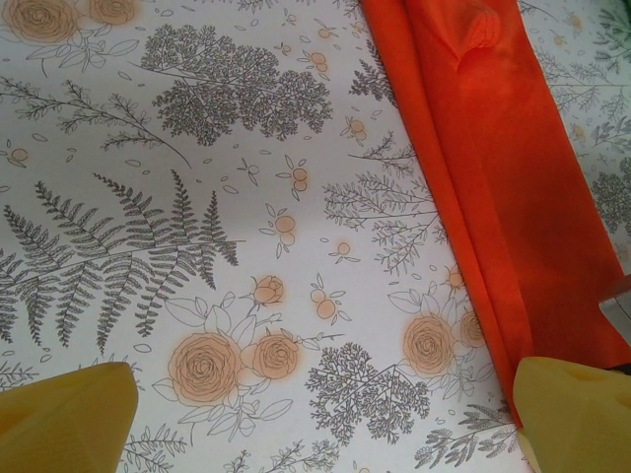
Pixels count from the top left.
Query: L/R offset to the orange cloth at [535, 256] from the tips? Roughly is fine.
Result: 17 centimeters to the right
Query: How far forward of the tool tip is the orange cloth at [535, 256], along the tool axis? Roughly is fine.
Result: Roughly 19 centimeters
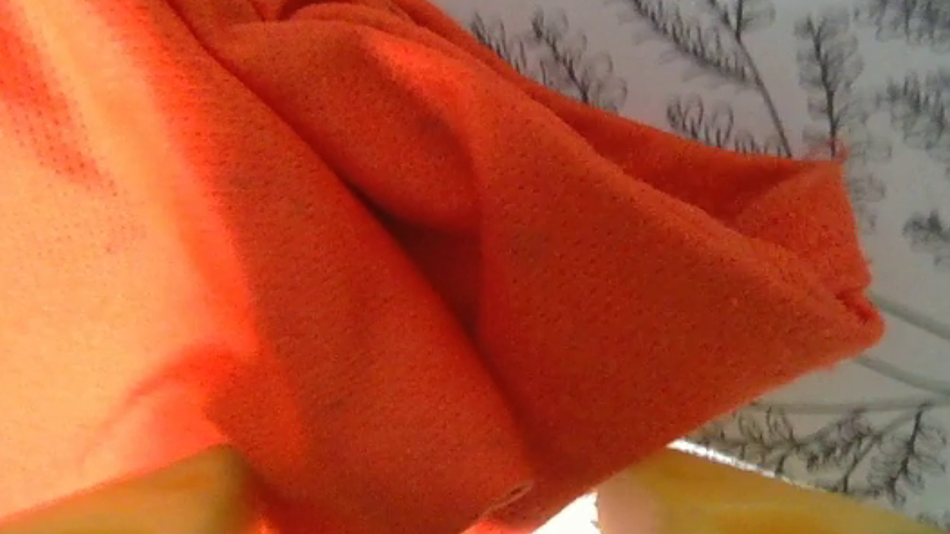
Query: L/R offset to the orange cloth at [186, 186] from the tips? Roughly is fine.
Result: 3 centimeters to the left
